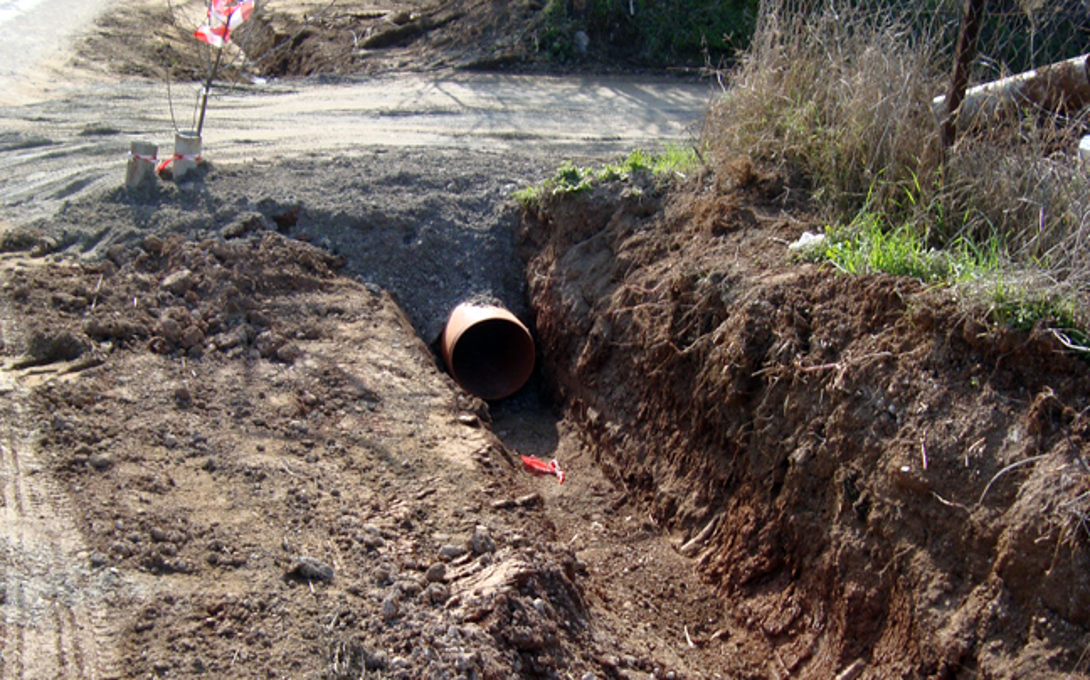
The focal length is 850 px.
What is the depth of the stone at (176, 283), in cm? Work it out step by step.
Edge pixels: (160, 282), (192, 282)
True size ≈ 20.6 cm
Size in pixels = 192 - 160 = 32 px
Depth = focal length * true size / size in pixels = 850 * 20.6 / 32 = 547.2 cm
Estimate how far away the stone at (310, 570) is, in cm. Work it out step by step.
Edge pixels: (287, 570), (334, 575)
True size ≈ 19.4 cm
Size in pixels = sqrt((334 - 287)^2 + (575 - 570)^2) = 47 px
Depth = focal length * true size / size in pixels = 850 * 19.4 / 47 = 350.9 cm
